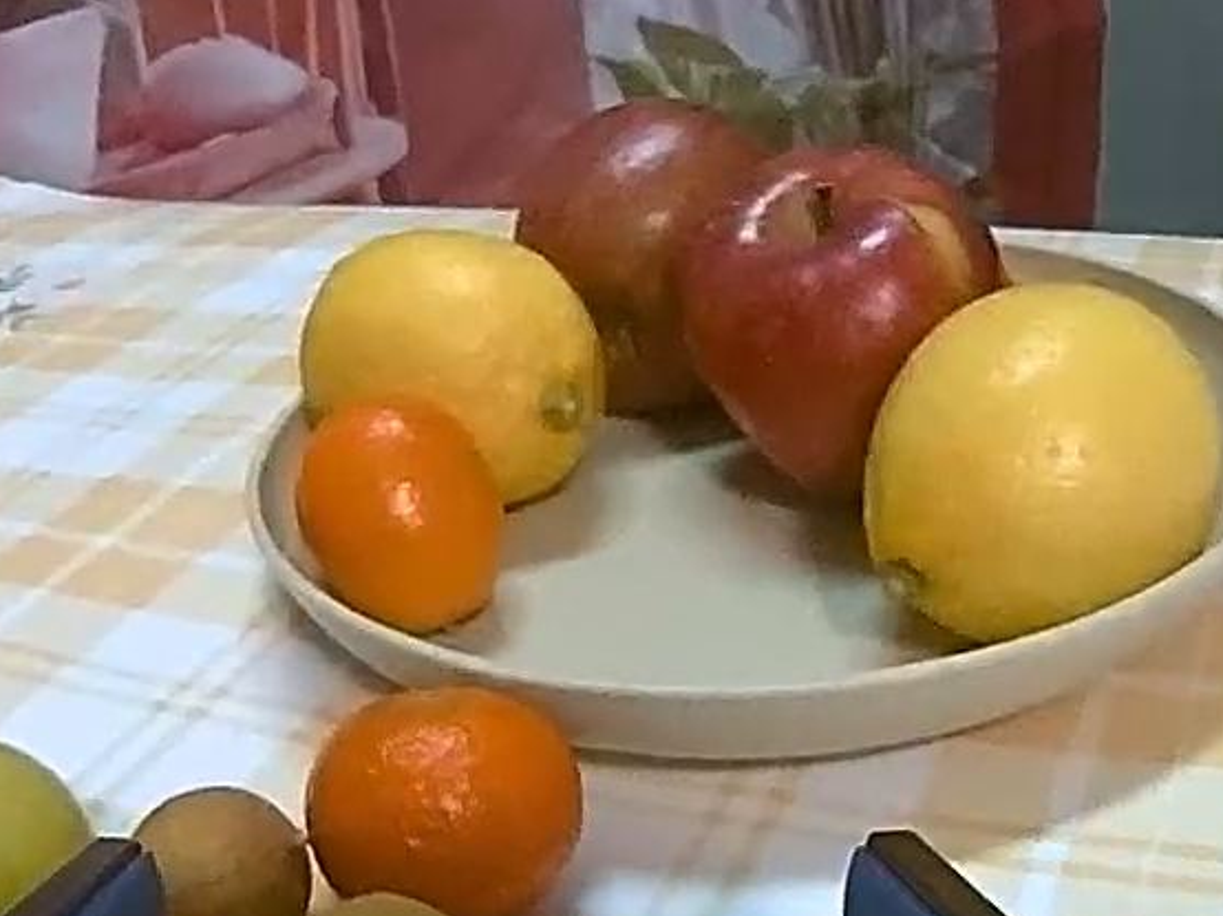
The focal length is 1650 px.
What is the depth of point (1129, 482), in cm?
23.1
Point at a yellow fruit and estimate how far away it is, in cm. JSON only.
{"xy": [475, 325], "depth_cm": 30.2}
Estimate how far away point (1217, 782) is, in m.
0.224
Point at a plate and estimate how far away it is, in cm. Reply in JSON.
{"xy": [672, 605], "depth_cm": 28.7}
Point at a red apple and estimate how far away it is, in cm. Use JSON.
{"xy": [820, 265], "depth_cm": 28.5}
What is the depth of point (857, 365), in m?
0.278
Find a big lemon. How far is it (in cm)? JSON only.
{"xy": [1040, 475], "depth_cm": 23.4}
